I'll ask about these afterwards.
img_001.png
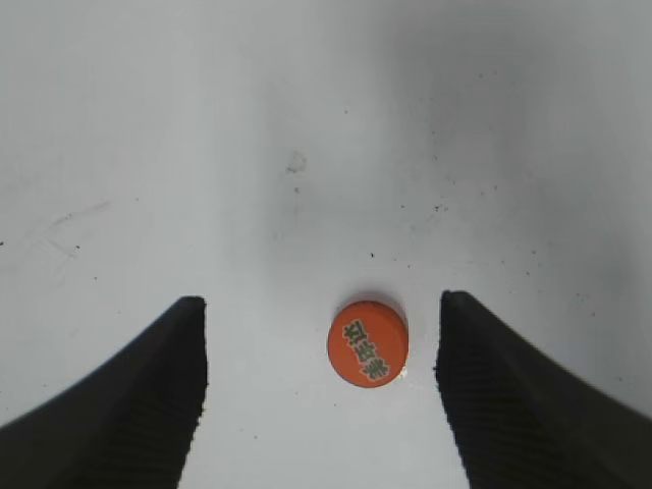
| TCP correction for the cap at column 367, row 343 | 0.017 m to the right, 0.045 m down |
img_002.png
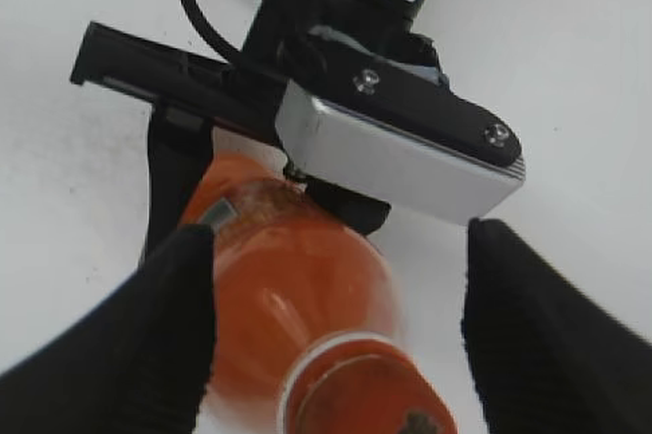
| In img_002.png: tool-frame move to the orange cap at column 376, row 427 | 0.005 m to the right, 0.018 m down, 0.019 m back |
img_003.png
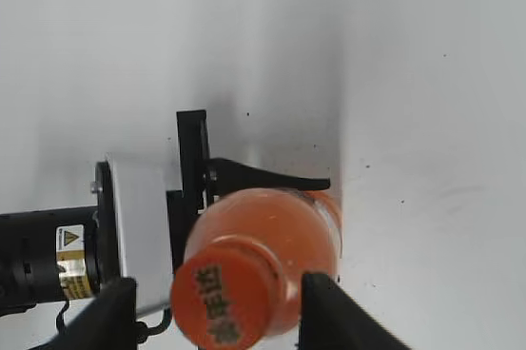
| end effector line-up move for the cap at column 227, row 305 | 0.002 m to the right, 0.001 m up |
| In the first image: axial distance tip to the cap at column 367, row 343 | 0.052 m |
